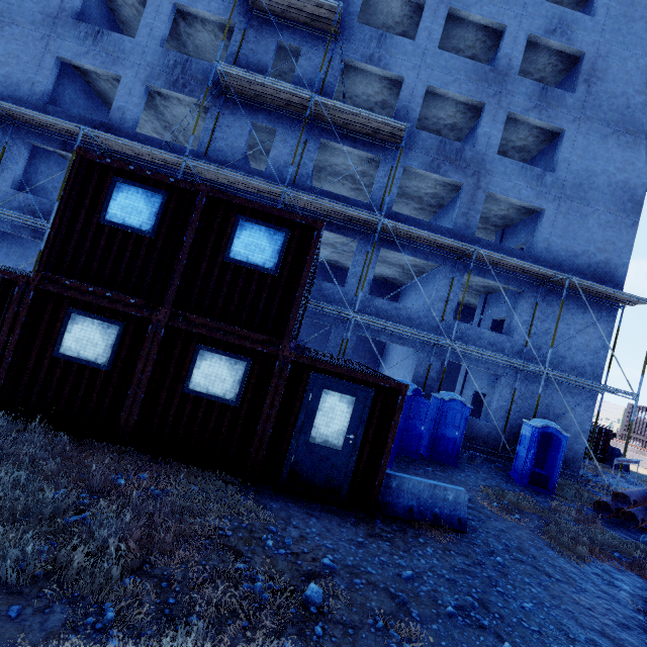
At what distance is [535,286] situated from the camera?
1489 cm

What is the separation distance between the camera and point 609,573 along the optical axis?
667 centimetres

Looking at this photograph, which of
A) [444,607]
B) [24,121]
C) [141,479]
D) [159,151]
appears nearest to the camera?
[444,607]

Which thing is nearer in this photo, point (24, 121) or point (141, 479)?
point (141, 479)

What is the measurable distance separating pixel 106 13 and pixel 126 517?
23.6 meters

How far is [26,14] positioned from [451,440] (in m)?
25.0

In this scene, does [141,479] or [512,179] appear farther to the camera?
[512,179]

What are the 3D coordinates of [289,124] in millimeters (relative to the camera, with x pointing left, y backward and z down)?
(1526, -14578, -8952)

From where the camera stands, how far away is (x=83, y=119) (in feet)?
46.2

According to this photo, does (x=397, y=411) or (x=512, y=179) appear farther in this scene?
(x=512, y=179)

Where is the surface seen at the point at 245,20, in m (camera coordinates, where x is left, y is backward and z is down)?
(3.55, -14.66, -13.72)

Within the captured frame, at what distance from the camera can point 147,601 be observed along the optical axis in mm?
3217

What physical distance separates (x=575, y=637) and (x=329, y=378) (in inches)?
199

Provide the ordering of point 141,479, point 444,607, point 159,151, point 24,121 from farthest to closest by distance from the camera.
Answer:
point 24,121 → point 159,151 → point 141,479 → point 444,607

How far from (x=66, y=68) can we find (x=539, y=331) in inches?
991

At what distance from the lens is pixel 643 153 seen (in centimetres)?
1545

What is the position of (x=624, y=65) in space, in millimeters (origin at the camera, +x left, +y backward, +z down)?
(-14483, -15578, -12438)

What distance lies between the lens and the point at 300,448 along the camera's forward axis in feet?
20.3

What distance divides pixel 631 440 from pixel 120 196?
38635 millimetres

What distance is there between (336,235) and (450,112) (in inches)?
374

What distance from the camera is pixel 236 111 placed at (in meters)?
14.5

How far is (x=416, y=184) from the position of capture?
16984mm

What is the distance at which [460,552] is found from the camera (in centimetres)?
583
